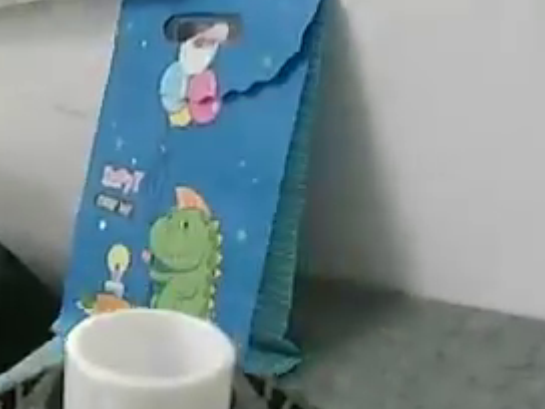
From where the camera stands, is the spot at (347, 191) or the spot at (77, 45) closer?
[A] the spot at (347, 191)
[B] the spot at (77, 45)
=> A
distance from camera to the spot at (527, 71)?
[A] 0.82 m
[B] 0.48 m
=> B
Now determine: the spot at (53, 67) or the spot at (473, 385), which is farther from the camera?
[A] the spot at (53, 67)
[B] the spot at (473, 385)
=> A
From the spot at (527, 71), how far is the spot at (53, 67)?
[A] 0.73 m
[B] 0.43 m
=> B
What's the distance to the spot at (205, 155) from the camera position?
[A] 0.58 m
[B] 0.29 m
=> A
